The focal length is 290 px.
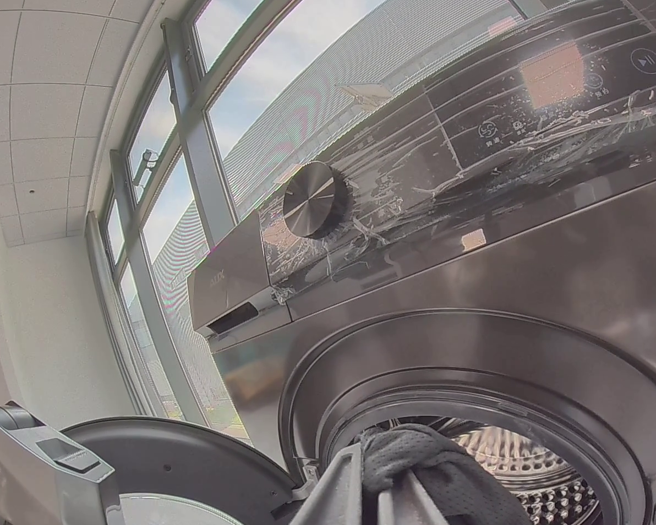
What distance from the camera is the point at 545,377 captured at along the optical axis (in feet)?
0.479

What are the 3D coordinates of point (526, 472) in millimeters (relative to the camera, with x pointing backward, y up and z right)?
(-365, -389, 367)

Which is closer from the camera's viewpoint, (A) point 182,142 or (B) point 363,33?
(B) point 363,33

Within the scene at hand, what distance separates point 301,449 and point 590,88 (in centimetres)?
44.0

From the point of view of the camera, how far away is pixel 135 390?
3.193m

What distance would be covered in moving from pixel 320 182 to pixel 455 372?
0.576 ft

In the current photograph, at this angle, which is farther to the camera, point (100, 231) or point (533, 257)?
point (100, 231)

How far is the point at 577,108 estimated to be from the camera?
11.0cm

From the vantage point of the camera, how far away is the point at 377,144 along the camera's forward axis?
196 millimetres

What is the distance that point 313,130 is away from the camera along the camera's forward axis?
112.9 centimetres

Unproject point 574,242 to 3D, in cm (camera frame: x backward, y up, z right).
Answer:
(-12.5, 1.5, 13.6)

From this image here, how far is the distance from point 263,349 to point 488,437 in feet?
1.534

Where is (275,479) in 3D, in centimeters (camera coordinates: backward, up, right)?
(-29.5, -26.6, -7.2)

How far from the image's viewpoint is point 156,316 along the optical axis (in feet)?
7.910

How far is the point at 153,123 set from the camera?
6.904 feet

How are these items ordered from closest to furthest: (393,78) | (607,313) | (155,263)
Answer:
1. (607,313)
2. (393,78)
3. (155,263)

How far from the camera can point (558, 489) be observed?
0.311 metres

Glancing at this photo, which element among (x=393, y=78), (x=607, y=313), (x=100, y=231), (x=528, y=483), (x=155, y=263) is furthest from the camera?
(x=100, y=231)

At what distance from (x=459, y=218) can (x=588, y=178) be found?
0.259 feet

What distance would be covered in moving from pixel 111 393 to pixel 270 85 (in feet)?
13.217

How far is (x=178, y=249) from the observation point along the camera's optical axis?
79.42 inches

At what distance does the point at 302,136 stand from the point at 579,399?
123.9 cm

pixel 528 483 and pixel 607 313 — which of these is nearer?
pixel 607 313
